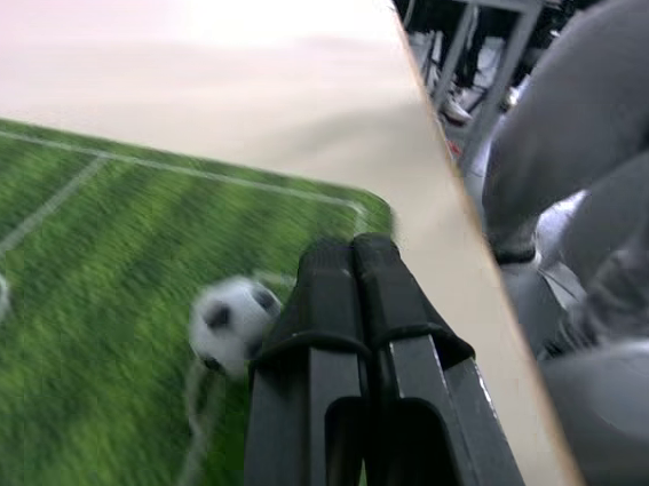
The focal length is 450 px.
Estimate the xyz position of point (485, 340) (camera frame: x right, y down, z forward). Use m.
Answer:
(0.048, 0.029, 0.136)

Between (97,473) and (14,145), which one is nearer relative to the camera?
(97,473)

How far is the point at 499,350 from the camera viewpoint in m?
0.133

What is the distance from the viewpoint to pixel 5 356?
0.109m

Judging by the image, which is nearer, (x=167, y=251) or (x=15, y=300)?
(x=15, y=300)

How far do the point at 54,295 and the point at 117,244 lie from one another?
0.087 feet

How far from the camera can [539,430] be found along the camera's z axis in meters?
0.114

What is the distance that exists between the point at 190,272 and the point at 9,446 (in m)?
0.062

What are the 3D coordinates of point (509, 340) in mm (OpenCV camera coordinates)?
(56, 29, 137)

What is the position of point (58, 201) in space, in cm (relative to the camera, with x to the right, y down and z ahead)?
(-9.6, -1.5, 15.9)

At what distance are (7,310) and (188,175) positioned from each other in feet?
0.274

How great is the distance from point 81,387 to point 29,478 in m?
0.021

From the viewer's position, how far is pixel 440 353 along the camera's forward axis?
2.65 inches

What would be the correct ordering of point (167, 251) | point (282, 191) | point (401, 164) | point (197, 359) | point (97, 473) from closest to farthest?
point (97, 473), point (197, 359), point (167, 251), point (282, 191), point (401, 164)

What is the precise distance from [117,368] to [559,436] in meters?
0.111

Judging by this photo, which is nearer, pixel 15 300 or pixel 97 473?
pixel 97 473

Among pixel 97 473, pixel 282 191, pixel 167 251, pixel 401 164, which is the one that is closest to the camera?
pixel 97 473

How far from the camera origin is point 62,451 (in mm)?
94

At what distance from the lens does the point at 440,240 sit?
171mm

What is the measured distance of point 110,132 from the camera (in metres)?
0.205

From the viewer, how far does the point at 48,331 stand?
0.116m

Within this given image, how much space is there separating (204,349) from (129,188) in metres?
0.092

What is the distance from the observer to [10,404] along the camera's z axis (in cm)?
10.0
